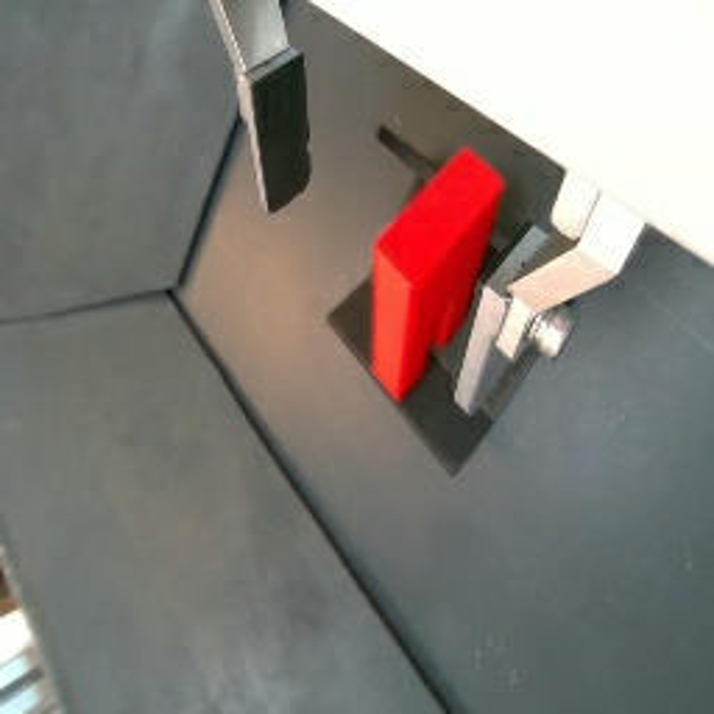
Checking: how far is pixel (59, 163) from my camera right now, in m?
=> 0.383 m, roughly.
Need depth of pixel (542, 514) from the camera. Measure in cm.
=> I'd say 28.0 cm.
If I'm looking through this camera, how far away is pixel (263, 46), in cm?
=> The depth is 13.8 cm.
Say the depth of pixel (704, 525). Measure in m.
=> 0.237 m.
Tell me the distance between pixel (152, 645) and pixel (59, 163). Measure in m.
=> Around 0.318 m.
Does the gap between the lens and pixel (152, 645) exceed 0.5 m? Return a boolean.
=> False
